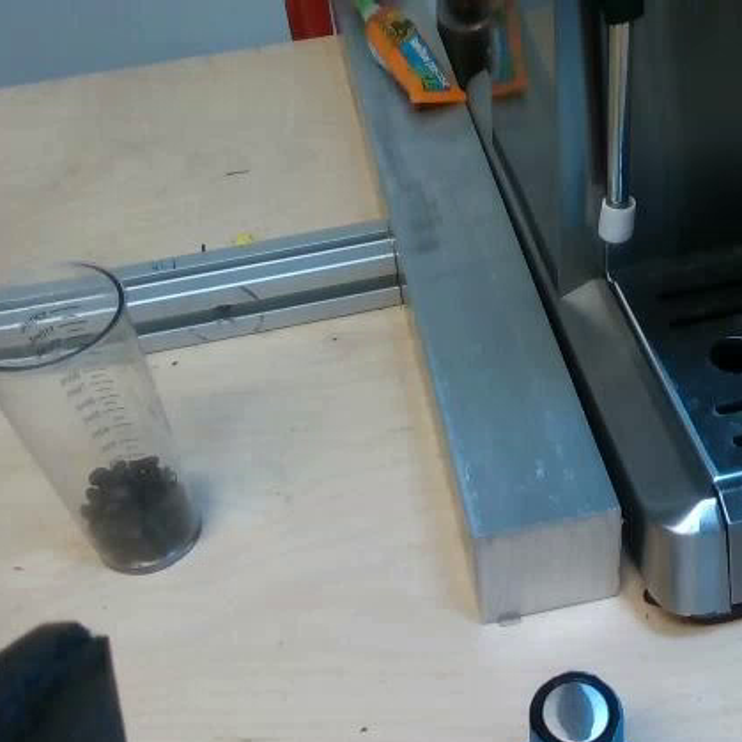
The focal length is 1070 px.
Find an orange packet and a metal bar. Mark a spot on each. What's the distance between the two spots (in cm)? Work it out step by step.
Orange packet: at (399, 48), depth ≈ 54.4 cm
Metal bar: at (209, 296), depth ≈ 48.1 cm
Offset across the image ≈ 15.6 cm
Depth offset = 54.4 − 48.1 = 6.3 cm
Straight-line distance = √(offset across the image² + depth offset²) = √(15.6² + 6.3²) = 16.8 cm
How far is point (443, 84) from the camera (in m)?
0.525
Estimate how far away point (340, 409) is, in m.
0.464
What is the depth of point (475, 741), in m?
0.356
